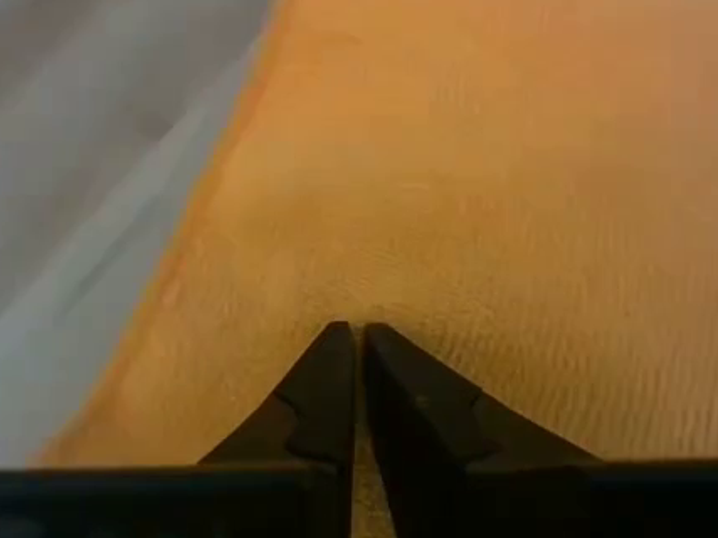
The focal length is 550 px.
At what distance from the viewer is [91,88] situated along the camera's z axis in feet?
0.436

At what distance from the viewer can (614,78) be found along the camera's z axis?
0.423 feet

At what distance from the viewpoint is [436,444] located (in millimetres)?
68

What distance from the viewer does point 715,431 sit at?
0.339ft

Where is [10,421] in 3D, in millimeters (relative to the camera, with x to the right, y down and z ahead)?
(-71, 31, 106)

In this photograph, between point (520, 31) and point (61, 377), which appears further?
point (520, 31)

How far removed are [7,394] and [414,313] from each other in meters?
0.085

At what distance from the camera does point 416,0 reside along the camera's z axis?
0.138m

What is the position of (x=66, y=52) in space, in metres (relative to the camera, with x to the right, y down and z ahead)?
(-0.077, -0.057, 0.137)

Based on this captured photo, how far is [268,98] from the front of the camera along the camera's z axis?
0.131m

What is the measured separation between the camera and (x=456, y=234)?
0.386 ft

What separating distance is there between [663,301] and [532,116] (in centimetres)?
4.8

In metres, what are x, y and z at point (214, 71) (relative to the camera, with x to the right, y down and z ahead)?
(-0.036, -0.049, 0.134)

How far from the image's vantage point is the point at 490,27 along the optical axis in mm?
134

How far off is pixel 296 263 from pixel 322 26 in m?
0.064

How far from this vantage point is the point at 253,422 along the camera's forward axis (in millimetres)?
65

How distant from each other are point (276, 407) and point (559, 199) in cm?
8.0

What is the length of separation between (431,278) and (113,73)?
9.5 cm

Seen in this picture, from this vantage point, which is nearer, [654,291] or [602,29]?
[654,291]

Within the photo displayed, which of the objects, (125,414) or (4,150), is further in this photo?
(4,150)

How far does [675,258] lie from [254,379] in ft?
0.290
